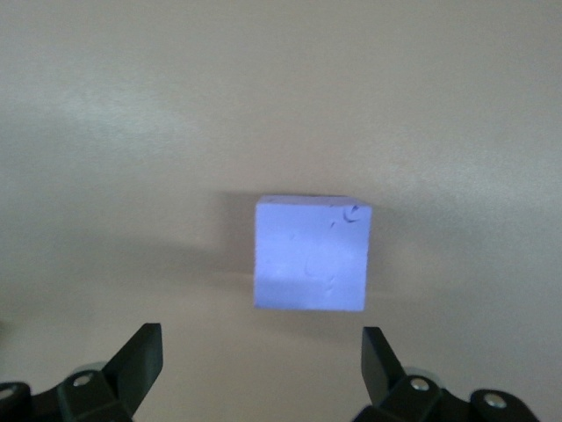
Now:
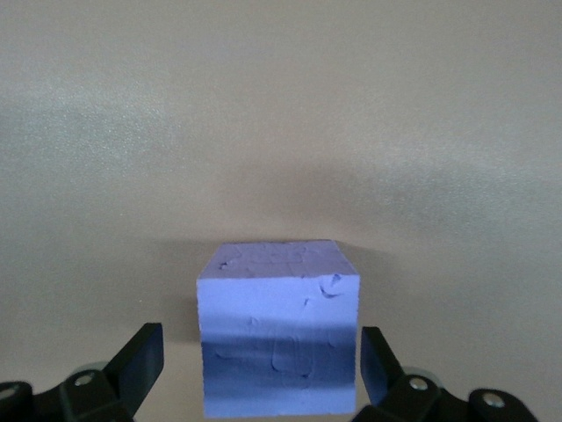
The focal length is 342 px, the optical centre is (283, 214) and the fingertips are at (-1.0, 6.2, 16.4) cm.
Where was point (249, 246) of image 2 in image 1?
[289, 195]
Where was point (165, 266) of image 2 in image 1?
[222, 212]
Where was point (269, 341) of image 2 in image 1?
[304, 251]
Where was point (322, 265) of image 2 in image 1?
[345, 201]
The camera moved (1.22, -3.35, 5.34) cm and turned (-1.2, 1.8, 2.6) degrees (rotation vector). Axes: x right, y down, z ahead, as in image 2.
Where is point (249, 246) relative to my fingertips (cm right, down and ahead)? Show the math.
Same point in image 1: (289, 195)
Lens distortion: small
With the camera's turn undone = (289, 195) rotated by (1.2, -1.8, -2.6) degrees = (277, 188)
Shift in y = 188 − 246 = -58 px
Pixels from centre = 188 − 214 = -26 px
Depth = (focal length × move down − pixels from centre × move ahead) / shift = (342 × (-3.35) − (-26) × 5.34) / (-58) = (-1145.7 − (-138.84)) / (-58) = -1006.86 / (-58) = 17.4 cm
Right of the camera = (x − centre x) × depth / focal length = (249 − 283) × 17.4 / 342 = -1.7 cm
Down from the camera = (y − centre y) × depth / focal length = (246 − 214) × 17.4 / 342 = 1.6 cm
From the fingertips = (right, down, depth) − fingertips = (-1.7, 1.6, 17.4) − (-1.0, 6.2, 16.4) = (-0.7, -4.6, 1.0) cm
Is that point where the fingertips would close? no
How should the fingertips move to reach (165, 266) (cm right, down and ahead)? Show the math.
Same point in image 1: (222, 212)
Lens distortion: small
With the camera's turn undone = (222, 212) rotated by (1.2, -1.8, -2.6) degrees = (211, 208)
Shift in y = 208 − 266 = -58 px
Pixels from centre = 208 − 214 = -6 px
Depth = (focal length × move down − pixels from centre × move ahead) / shift = (342 × (-3.35) − (-6) × 5.34) / (-58) = (-1145.7 − (-32.04)) / (-58) = -1113.66 / (-58) = 19.2 cm
Right of the camera = (x − centre x) × depth / focal length = (165 − 283) × 19.2 / 342 = -6.6 cm
Down from the camera = (y − centre y) × depth / focal length = (266 − 214) × 19.2 / 342 = 2.9 cm
From the fingertips = (right, down, depth) − fingertips = (-6.6, 2.9, 19.2) − (-1.0, 6.2, 16.4) = (-5.6, -3.3, 2.8) cm
Is that point where the fingertips would close? no
